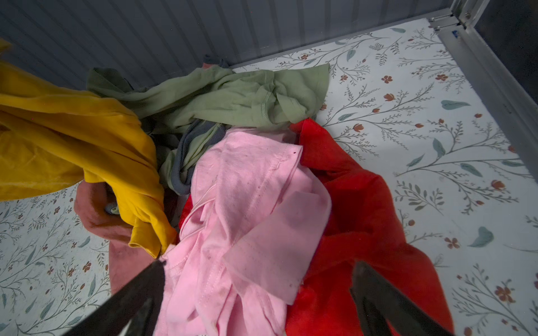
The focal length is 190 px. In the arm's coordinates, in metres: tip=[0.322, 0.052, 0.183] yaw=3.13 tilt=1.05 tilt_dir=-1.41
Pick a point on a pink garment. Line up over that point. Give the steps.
Pink garment: pixel (247, 203)
Going straight down, the gripper lands at: (277, 276)
Gap right in the image ≈ -0.028 m
Gap up in the image ≈ 0.059 m
Image right, in the arm's axes = (cos(yaw), sin(yaw)) = (cos(3.13), sin(3.13)) = (-1.000, 0.012)
Image up, in the arm's axes = (-sin(yaw), cos(yaw)) = (-0.012, -1.000)
Move = gap right × image right + gap up × image up = -0.028 × (-1.000, 0.012) + 0.059 × (-0.012, -1.000) = (0.027, -0.059) m
Goal = tip + move = (0.322, 0.052) + (0.027, -0.059) = (0.349, -0.007) m
Distance to move = √(0.027² + (-0.059)²) = 0.065 m
Lined up already (within 0.02 m)? 0.065 ≥ 0.02, so no
